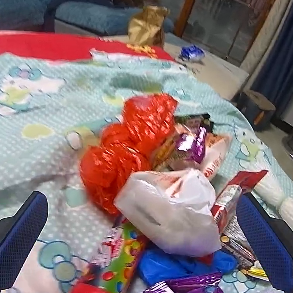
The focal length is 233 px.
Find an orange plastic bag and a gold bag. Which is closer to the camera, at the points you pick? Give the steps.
Orange plastic bag: pixel (129, 143), depth ≈ 21.2 cm
Gold bag: pixel (148, 24), depth ≈ 94.5 cm
Depths: 21.2 < 94.5
Closer to the camera: orange plastic bag
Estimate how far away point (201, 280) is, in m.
0.133
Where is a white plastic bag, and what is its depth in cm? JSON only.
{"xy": [175, 211], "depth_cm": 13.3}
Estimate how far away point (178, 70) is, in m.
0.531
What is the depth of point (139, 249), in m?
0.151
